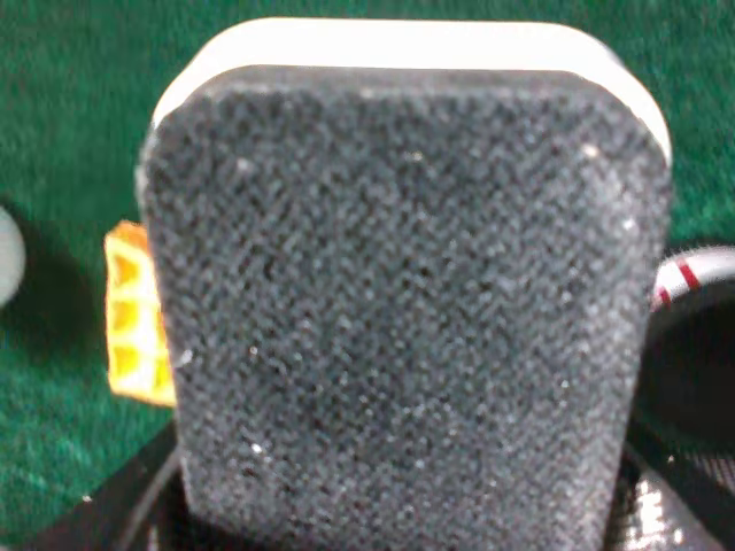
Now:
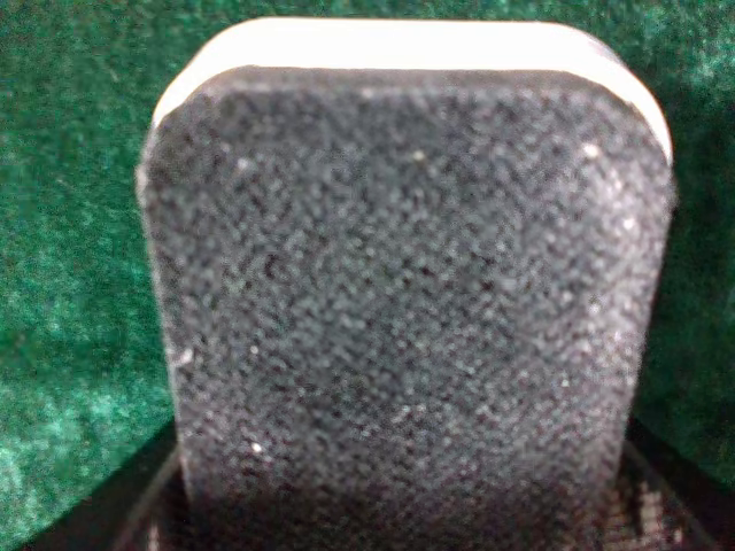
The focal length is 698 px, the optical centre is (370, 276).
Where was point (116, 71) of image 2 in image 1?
out of view
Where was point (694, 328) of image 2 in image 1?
hidden
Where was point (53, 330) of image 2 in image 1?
hidden
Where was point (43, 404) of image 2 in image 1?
hidden
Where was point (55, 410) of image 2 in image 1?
hidden
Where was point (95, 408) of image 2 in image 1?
hidden
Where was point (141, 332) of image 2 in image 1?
hidden
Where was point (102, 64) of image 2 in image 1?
out of view
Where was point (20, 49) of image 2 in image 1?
out of view
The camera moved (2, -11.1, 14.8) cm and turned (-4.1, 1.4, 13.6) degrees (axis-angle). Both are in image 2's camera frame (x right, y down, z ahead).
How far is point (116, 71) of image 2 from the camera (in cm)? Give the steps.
Same point in image 1: out of view, so can't triangulate
Depth by eye ≈ 14.1 cm
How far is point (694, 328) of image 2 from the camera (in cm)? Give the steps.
Same point in image 1: hidden, so can't triangulate
Depth by eye ≈ 13.3 cm
